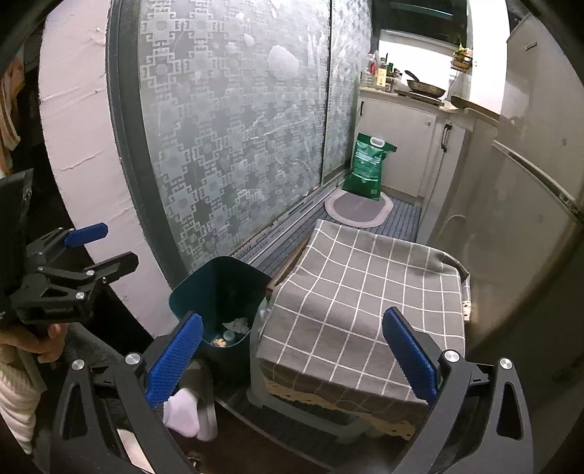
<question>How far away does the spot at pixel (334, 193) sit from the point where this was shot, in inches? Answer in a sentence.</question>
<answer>Seen from the camera, the spot at pixel (334, 193) lies at a depth of 56.3 inches.</answer>
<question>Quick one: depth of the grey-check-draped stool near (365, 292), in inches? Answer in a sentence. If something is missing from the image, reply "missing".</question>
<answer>The z-distance from the camera to the grey-check-draped stool near (365, 292) is 11.8 inches.</answer>
